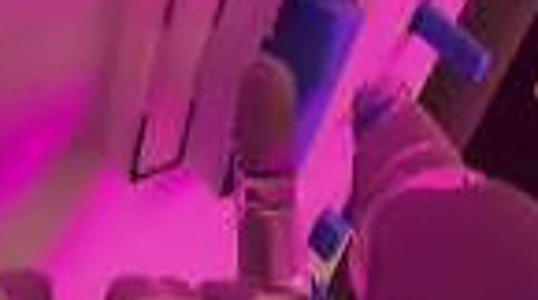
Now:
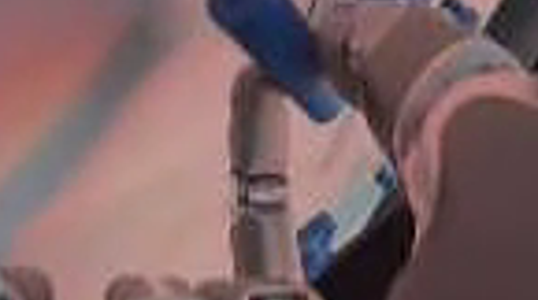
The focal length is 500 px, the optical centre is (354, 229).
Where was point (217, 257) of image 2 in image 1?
out of view
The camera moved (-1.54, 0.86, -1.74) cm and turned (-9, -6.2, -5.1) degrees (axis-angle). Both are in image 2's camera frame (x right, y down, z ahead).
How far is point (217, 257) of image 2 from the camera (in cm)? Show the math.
Same point in image 1: out of view, so can't triangulate
Estimated depth ≈ 25.5 cm
